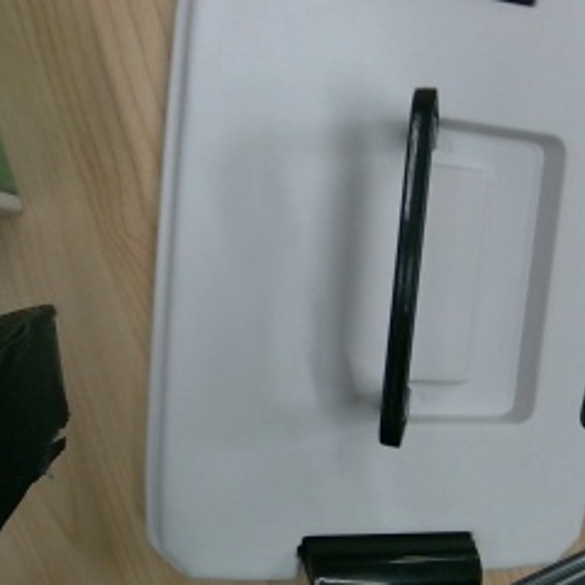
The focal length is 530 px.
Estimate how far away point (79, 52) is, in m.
0.187
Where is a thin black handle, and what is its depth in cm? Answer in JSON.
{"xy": [425, 96], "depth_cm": 14.6}
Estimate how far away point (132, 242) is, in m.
0.197
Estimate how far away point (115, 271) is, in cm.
19.7
